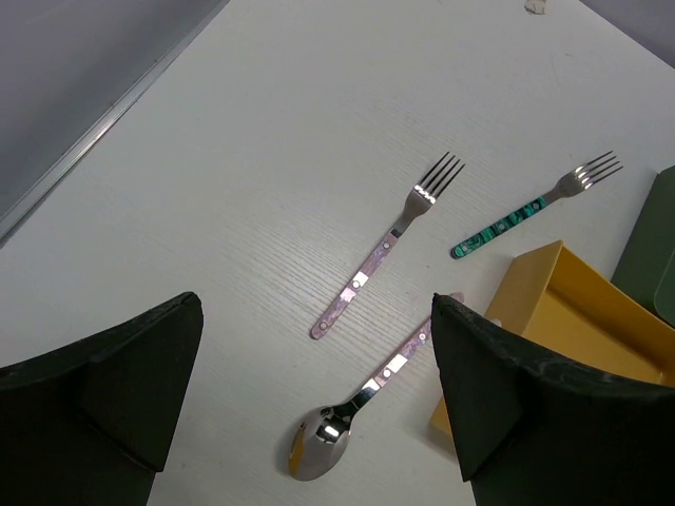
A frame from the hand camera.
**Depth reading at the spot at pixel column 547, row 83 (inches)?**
I'd estimate 18.2 inches.

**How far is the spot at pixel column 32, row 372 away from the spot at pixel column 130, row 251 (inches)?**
Somewhere around 11.3 inches.

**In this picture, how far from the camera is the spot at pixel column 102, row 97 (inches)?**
I'd estimate 14.6 inches.

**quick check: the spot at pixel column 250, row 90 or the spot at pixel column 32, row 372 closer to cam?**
The spot at pixel column 32, row 372 is nearer the lens.

